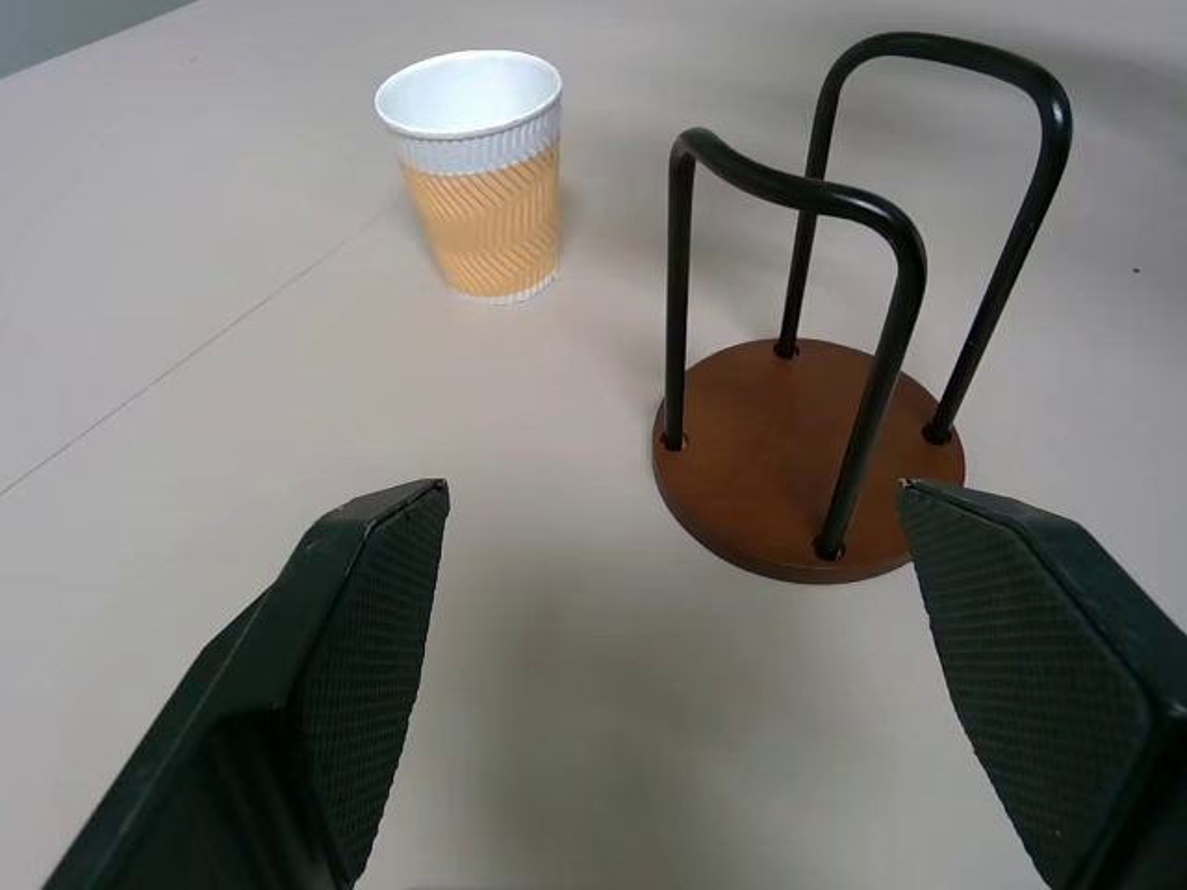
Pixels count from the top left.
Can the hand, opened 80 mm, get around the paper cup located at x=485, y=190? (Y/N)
Y.
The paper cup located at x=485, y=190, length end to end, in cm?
10.2 cm.
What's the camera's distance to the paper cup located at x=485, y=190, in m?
0.279 m.
